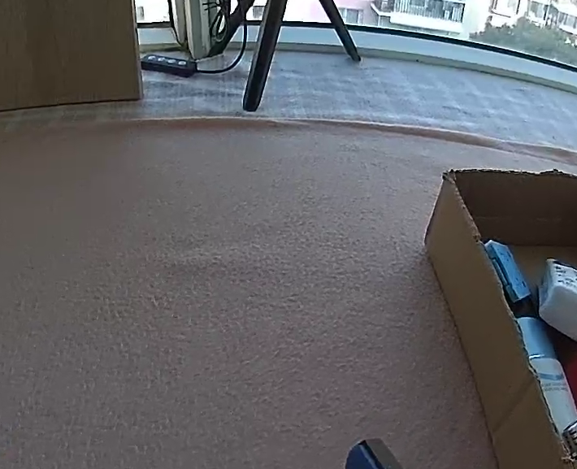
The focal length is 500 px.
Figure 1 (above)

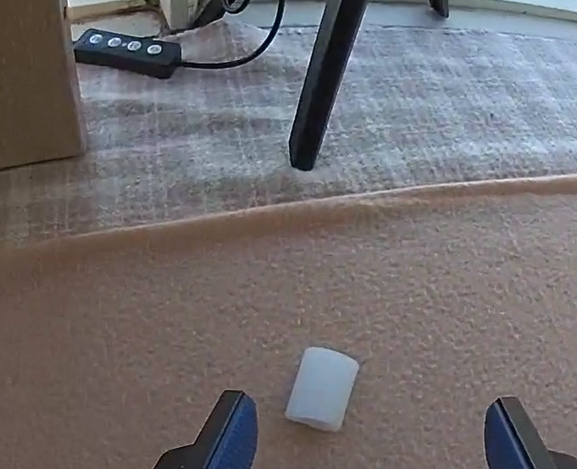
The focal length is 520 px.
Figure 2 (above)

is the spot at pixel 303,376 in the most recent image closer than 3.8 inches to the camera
No.
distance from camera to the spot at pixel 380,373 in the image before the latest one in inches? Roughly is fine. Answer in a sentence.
I'd say 11 inches.
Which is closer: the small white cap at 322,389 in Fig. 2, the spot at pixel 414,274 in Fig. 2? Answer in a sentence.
The small white cap at 322,389 in Fig. 2 is in front.
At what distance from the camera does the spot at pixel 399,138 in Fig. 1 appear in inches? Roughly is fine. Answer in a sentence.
It's 18 inches away.
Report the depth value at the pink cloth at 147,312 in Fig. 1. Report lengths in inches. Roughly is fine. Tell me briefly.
Approximately 12 inches.
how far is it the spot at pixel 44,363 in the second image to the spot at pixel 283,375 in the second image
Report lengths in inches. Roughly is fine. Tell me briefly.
Roughly 4 inches.
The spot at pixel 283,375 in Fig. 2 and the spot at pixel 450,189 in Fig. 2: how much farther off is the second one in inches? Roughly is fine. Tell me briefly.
Looks like 2 inches.
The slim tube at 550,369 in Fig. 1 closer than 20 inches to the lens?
Yes.
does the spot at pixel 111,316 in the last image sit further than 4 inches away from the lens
Yes.
